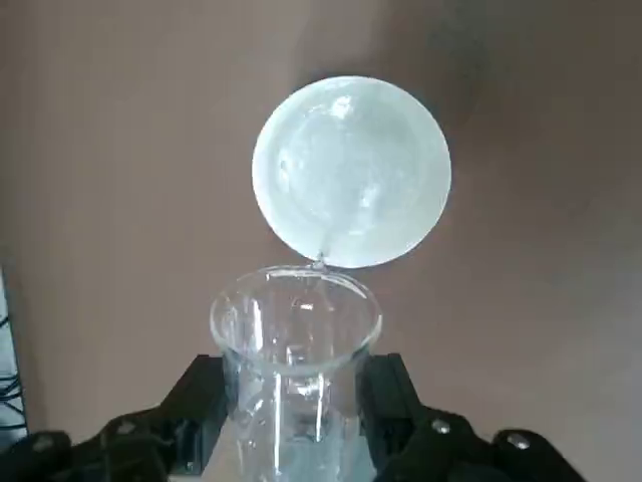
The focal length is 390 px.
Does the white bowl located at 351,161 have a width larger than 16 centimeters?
no
